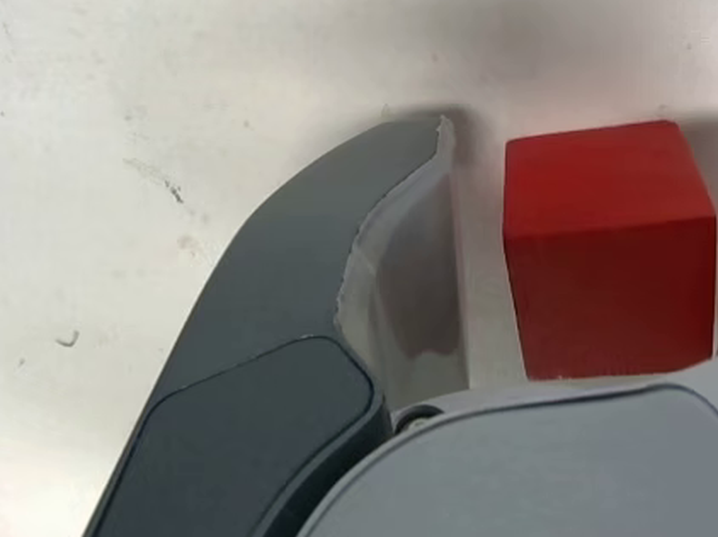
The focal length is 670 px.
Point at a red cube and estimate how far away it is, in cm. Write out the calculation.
Location: (609, 223)
Endpoints: (508, 265), (714, 240)
Span in pixels = sqrt((714 - 508)^2 + (265 - 240)^2) = 208 px
True span: about 3.7 cm
Depth = focal length * true span / span in pixels = 670 * 3.7 / 208 = 11.9 cm
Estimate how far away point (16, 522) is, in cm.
27.0
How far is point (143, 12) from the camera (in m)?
0.150
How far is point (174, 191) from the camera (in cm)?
17.5
